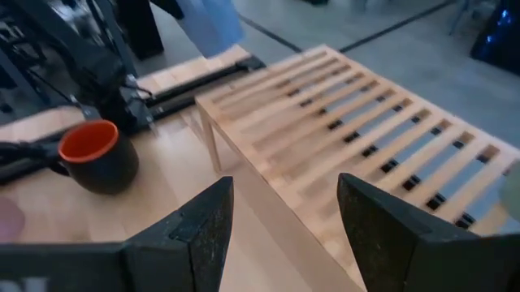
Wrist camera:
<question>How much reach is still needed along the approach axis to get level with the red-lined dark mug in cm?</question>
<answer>26.7cm</answer>
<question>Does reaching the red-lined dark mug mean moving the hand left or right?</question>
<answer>Left</answer>
